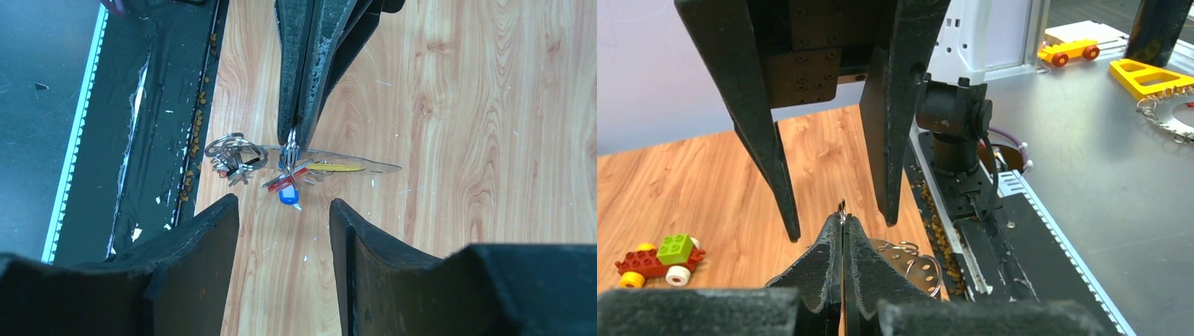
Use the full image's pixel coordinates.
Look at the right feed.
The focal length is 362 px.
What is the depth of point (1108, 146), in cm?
52.1
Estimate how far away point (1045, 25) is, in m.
0.70
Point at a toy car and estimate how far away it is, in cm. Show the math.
Position in the image: (659, 258)
Edges: (618, 271), (702, 255)
Apparent span = sqrt((702 - 618)^2 + (271 - 255)^2) = 86 px
Actual span ≈ 11.0 cm
Distance = focal length * actual span / apparent span = 362 * 11.0 / 86 = 46.3 cm
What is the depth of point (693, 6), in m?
0.11
